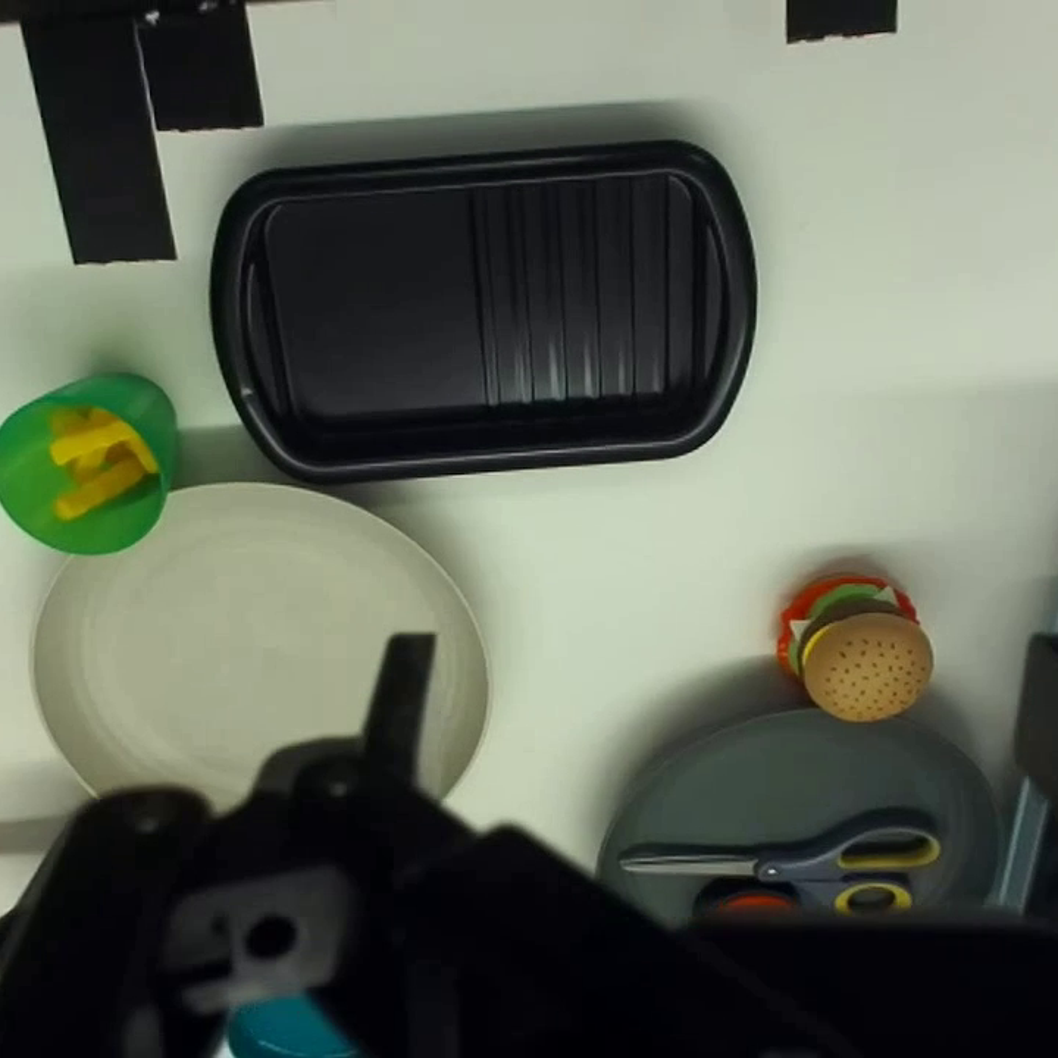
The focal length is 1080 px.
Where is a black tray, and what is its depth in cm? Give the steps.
Location: (372, 309)
Edges: (212, 333), (756, 294)
Size in pixels = √((756 - 212)² + (333 - 294)²) = 545 px
Real size ≈ 25.6 cm
Depth = focal length · real size / size in pixels = 1080 · 25.6 / 545 = 50.7 cm
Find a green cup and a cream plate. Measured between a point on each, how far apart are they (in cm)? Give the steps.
Green cup: at (24, 469), depth ≈ 49.7 cm
Cream plate: at (232, 625), depth ≈ 60.8 cm
Difference across the image ≈ 10.6 cm
Depth difference = 60.8 - 49.7 = 11.1 cm
Total distance = √(difference across the image² + depth difference²) = √(10.6² + 11.1²) = 15.3 cm
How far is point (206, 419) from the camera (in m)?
0.556
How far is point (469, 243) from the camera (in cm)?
51.3
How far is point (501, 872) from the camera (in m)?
0.092
